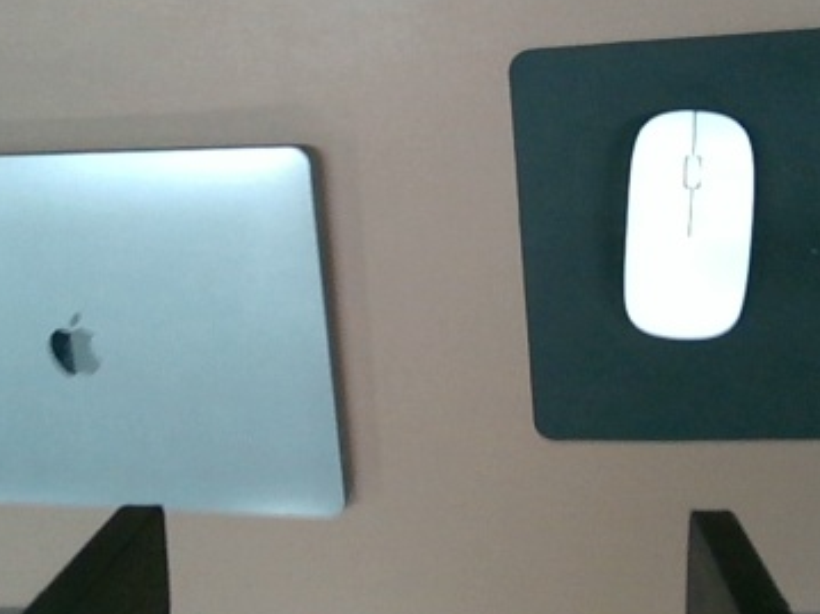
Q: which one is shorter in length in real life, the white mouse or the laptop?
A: the white mouse
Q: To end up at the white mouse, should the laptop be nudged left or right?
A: right
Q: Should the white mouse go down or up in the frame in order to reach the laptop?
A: down
